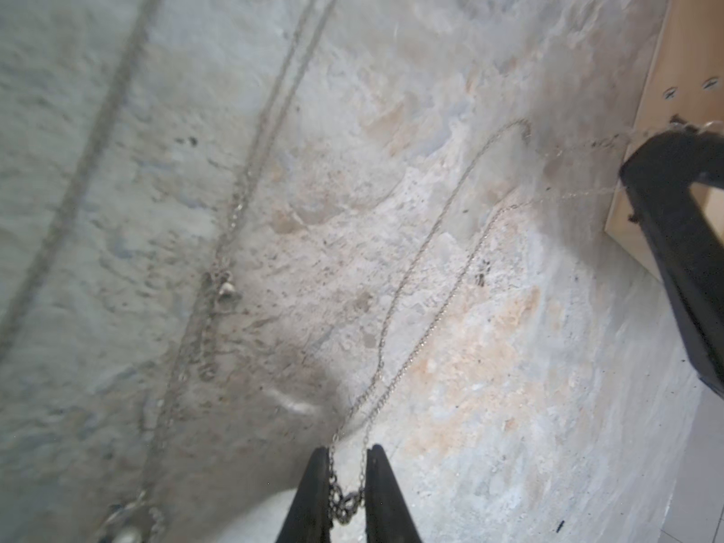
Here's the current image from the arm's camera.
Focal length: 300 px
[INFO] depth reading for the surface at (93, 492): 2.5 inches.
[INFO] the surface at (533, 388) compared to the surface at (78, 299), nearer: The surface at (78, 299).
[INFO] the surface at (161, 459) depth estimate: 2.8 inches.
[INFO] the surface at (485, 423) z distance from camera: 5.9 inches.
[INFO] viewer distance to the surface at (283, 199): 3.2 inches.
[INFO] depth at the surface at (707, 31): 6.9 inches.
